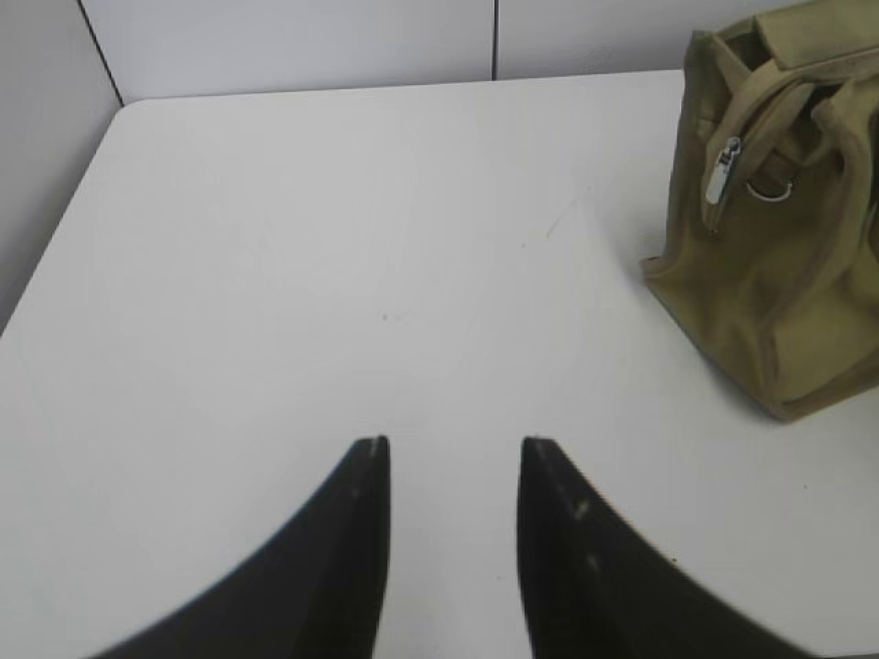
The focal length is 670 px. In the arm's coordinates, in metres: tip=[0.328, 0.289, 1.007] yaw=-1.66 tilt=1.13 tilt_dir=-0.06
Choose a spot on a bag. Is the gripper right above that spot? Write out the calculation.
Bag: at (783, 206)
Spot straight below the gripper: below the image
Gap right in the image: about 0.173 m
Gap up in the image: about 0.235 m
Image right, in the arm's axes = (cos(yaw), sin(yaw)) = (cos(-1.66), sin(-1.66)) = (-0.089, -0.996)
Image up, in the arm's axes = (-sin(yaw), cos(yaw)) = (0.996, -0.089)
Move = gap right * image right + gap up * image up = 0.173 * (-0.089, -0.996) + 0.235 * (0.996, -0.089) = (0.219, -0.193) m
New position = tip + move = (0.328, 0.289) + (0.219, -0.193) = (0.547, 0.096) m
Length of the move = sqrt(0.219^2 + (-0.193)^2) = 0.292 m
Lined up (within 0.02 m)? 0.292 >= 0.02, so no
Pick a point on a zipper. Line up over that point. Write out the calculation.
Zipper: at (769, 116)
Spot straight below the gripper: below the image
Gap right in the image: about 0.155 m
Gap up in the image: about 0.246 m
Image right, in the arm's axes = (cos(yaw), sin(yaw)) = (cos(-1.66), sin(-1.66)) = (-0.089, -0.996)
Image up, in the arm's axes = (-sin(yaw), cos(yaw)) = (0.996, -0.089)
Move = gap right * image right + gap up * image up = 0.155 * (-0.089, -0.996) + 0.246 * (0.996, -0.089) = (0.231, -0.176) m
New position = tip + move = (0.328, 0.289) + (0.231, -0.176) = (0.559, 0.113) m
Length of the move = sqrt(0.231^2 + (-0.176)^2) = 0.290 m
Lined up before moving (within 0.02 m)? 0.290 >= 0.02, so no
